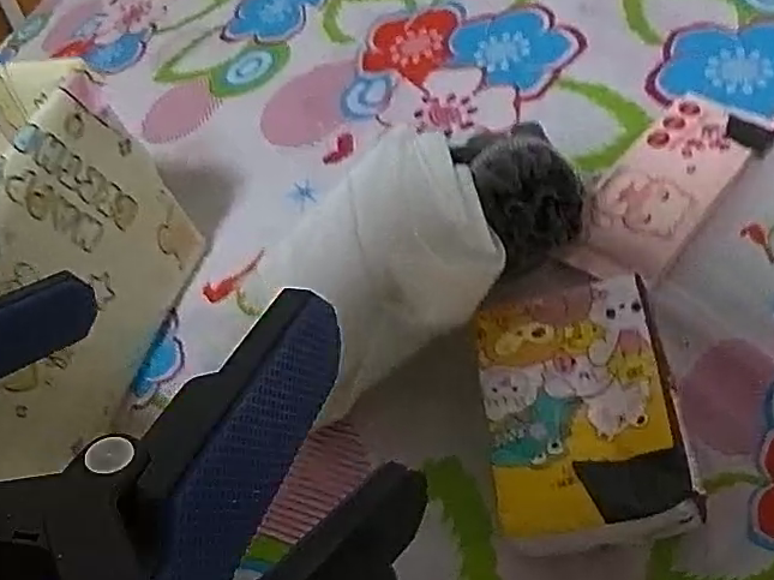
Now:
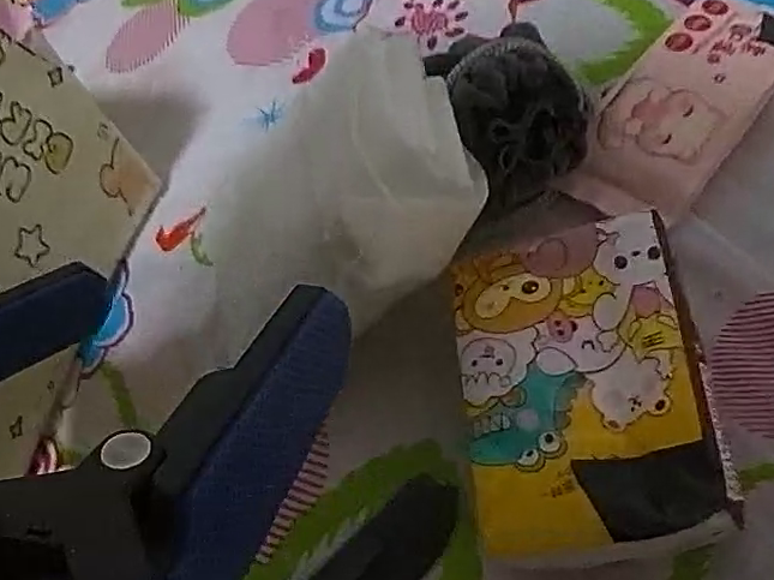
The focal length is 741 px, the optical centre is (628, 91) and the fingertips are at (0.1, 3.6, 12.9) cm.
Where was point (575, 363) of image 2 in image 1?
[574, 390]
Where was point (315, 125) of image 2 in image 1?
[365, 201]
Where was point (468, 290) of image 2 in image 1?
[489, 334]
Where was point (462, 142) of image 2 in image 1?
[486, 218]
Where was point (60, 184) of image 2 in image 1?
[125, 239]
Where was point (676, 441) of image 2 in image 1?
[653, 447]
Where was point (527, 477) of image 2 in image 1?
[537, 473]
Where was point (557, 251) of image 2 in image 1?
[559, 305]
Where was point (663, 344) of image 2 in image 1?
[643, 374]
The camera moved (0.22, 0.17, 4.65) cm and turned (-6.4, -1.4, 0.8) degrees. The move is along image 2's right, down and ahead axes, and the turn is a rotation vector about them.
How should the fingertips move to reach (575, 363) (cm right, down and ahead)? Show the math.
In image 1: (574, 390)
Lens distortion: too large to triangulate
Depth: about 14.3 cm
Right of the camera: about -1.1 cm
Down from the camera: about 5.5 cm
From the fingertips = (right, down, depth) - fingertips = (-1.1, 5.5, 14.3) - (0.1, 3.6, 12.9) = (-1.2, 1.9, 1.4) cm
Between the fingers? no
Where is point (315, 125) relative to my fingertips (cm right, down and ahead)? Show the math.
In image 1: (365, 201)
Lens distortion: noticeable, but triangulation still works here
With the camera's turn undone = (365, 201) rotated by (6.4, 1.4, -0.8) degrees = (389, 120)
Disparity in x = 389 - 315 = 74 px
Pixels from centre = 389 - 628 = -239 px
Depth = (focal length * move right - pixels from centre * move ahead) / disparity = (741 * 0.22 - (-239) * 4.65) / 74 = (163.02 - (-1111.35)) / 74 = 1274.37 / 74 = 17.2 cm
Right of the camera: about -7.8 cm
Down from the camera: about 0.9 cm
From the fingertips = (right, down, depth) - fingertips = (-7.8, 0.9, 17.2) - (0.1, 3.6, 12.9) = (-7.9, -2.7, 4.3) cm
Between the fingers? no
